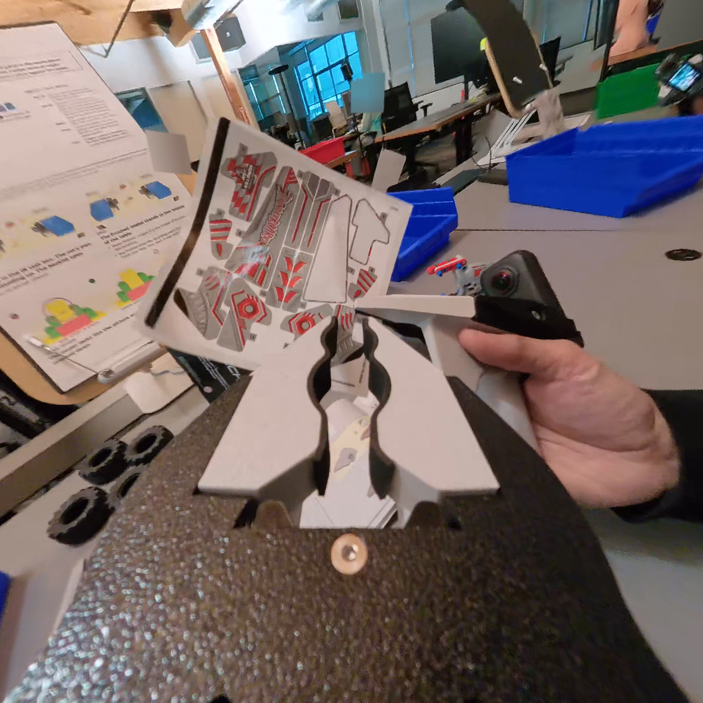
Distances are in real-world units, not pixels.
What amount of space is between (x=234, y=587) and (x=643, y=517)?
232 mm

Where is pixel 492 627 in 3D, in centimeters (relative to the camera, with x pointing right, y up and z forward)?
(2.0, -4.0, 4.2)

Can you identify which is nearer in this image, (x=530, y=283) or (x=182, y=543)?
(x=182, y=543)

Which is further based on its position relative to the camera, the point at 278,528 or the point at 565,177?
the point at 565,177

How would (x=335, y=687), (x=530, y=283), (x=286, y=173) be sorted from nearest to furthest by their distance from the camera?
(x=335, y=687), (x=286, y=173), (x=530, y=283)

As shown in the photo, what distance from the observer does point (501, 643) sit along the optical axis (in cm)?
4.1

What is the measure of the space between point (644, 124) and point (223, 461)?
958 mm

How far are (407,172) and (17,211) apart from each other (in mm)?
4103

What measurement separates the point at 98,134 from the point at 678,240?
0.843m

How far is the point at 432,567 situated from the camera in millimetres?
49

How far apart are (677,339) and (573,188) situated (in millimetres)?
421

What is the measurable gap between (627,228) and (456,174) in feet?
2.428

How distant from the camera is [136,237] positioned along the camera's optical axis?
415 millimetres

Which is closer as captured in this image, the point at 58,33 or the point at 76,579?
the point at 76,579

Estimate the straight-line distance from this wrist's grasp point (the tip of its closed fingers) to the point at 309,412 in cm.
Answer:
7.7

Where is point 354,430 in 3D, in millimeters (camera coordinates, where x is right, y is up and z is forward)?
(3, -82, 307)

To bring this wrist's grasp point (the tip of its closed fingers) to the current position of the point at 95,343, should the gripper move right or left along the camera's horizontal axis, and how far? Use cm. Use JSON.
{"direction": "left", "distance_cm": 33.2}

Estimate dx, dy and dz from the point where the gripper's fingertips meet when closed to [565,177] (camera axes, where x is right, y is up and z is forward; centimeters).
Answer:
(42.3, 32.9, 43.0)

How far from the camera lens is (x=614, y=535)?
0.677 feet

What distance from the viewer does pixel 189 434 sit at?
0.251 feet

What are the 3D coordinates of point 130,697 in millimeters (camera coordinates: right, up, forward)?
(-27, -43, 37)

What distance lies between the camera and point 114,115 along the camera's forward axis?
421 millimetres

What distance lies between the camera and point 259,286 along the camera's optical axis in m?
0.147

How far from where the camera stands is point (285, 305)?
5.91 inches

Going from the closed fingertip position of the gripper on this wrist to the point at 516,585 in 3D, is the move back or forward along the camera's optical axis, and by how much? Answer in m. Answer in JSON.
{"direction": "back", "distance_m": 0.106}

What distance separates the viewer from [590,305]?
38.1cm

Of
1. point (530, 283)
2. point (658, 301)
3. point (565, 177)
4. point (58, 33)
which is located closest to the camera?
point (530, 283)
